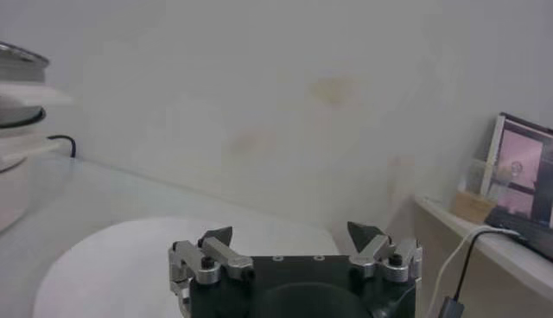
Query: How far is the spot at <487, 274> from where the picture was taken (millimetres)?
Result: 624 millimetres.
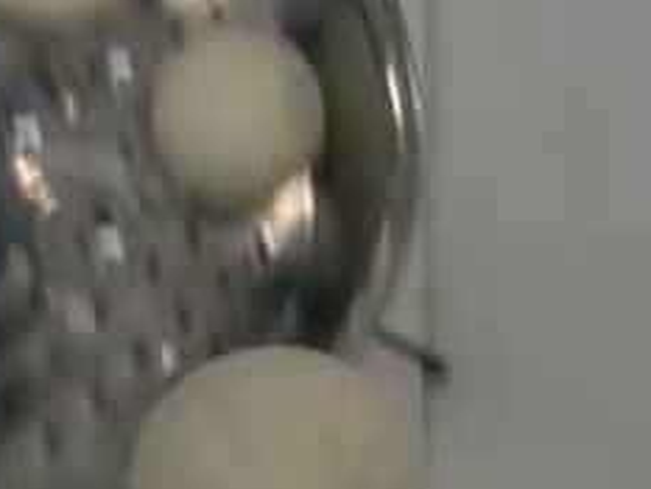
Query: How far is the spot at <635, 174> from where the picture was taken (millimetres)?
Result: 503 millimetres.
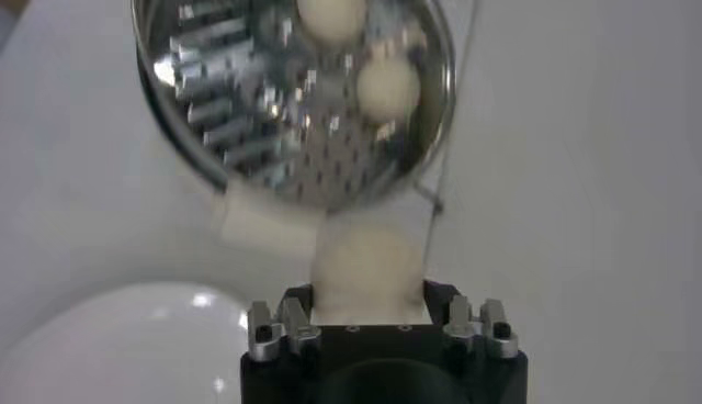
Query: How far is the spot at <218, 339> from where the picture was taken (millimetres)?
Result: 448 millimetres.
